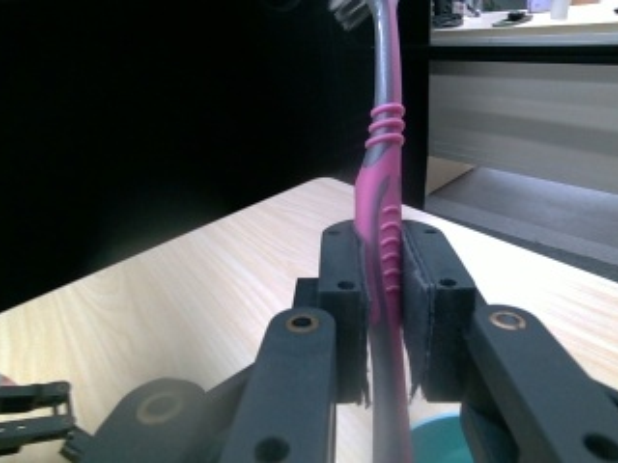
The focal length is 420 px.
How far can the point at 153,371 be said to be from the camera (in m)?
0.371

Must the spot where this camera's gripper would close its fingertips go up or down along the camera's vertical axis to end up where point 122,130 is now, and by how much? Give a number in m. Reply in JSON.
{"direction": "up", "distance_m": 0.180}

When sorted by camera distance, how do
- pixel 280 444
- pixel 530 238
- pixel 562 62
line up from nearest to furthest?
pixel 280 444 → pixel 562 62 → pixel 530 238

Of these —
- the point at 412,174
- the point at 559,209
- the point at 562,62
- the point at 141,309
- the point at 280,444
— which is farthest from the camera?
the point at 559,209

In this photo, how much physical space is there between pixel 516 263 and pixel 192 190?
2.084ft

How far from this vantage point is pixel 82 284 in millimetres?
533

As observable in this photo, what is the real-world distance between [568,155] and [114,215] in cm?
143.7

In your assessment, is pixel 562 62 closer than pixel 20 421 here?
No

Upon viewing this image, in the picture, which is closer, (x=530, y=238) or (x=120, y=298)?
(x=120, y=298)

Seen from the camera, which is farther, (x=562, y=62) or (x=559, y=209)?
(x=559, y=209)

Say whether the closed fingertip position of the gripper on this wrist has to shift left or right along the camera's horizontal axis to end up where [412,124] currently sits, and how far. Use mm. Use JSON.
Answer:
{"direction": "right", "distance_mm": 315}

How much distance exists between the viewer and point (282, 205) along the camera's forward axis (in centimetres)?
63.0

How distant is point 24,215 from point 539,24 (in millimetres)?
1346

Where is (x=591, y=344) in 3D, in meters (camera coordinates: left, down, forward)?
(-0.216, 0.086, 0.303)

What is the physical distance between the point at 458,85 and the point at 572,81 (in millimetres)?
450

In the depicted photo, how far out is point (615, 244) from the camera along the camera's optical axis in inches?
56.59

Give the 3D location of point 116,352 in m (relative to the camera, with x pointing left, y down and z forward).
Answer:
(0.178, 0.112, 0.404)

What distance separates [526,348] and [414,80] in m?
1.326

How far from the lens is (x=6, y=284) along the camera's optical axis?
2.351 ft

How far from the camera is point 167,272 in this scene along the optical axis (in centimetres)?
51.8

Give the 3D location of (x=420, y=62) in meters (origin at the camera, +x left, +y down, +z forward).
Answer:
(-0.339, -0.514, 1.251)

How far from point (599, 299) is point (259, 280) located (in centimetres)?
32.7

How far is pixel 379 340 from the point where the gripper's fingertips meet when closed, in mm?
27

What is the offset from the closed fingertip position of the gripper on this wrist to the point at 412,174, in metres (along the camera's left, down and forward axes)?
(-0.335, -0.200, 1.294)

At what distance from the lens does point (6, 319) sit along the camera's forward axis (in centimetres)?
49.6

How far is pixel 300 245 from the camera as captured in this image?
0.514m

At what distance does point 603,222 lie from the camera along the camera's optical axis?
1.568 meters
